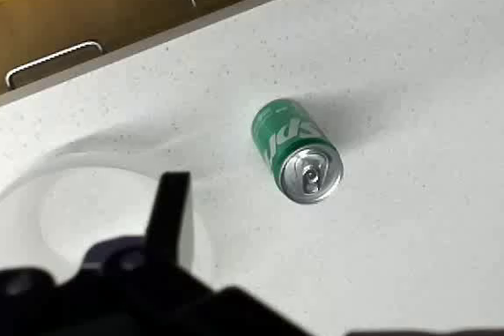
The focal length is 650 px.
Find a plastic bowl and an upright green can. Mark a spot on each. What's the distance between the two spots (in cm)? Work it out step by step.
Plastic bowl: pixel (75, 212), depth ≈ 60.1 cm
Upright green can: pixel (295, 149), depth ≈ 50.9 cm
Offset across the image ≈ 20.7 cm
Depth offset = 60.1 − 50.9 = 9.2 cm
Straight-line distance = √(offset across the image² + depth offset²) = √(20.7² + 9.2²) = 22.7 cm
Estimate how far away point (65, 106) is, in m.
0.564
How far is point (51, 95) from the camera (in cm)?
55.8
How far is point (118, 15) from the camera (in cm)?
78.3
